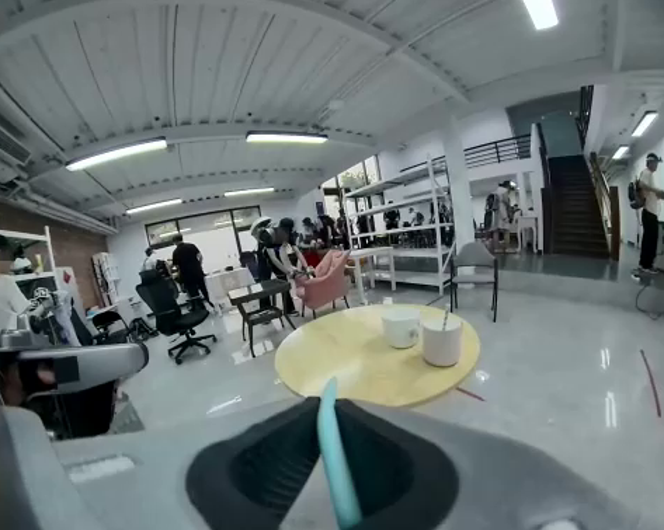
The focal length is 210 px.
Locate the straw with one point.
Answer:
(333, 463)

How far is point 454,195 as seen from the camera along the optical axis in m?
3.074

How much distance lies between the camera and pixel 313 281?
8.141 ft

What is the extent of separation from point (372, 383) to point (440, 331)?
0.595 ft

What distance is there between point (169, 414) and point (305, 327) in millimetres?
1686

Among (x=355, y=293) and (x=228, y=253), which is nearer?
(x=355, y=293)

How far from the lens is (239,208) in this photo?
561.0 cm

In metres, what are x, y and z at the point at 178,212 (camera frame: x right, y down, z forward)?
(-4.014, -1.522, 4.922)

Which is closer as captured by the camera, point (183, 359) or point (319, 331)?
point (319, 331)

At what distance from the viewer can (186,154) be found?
3.112 metres

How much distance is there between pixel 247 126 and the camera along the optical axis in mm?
2815

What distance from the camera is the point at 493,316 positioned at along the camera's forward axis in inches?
80.89

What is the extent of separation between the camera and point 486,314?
2.125 metres

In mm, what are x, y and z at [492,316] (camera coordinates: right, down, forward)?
(1836, 525, 2063)

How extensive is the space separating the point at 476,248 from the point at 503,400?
178.4cm

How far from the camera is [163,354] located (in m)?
2.364

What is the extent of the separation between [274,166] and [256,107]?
2.329 meters

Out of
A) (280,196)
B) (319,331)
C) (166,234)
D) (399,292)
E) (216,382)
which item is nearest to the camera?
(319,331)
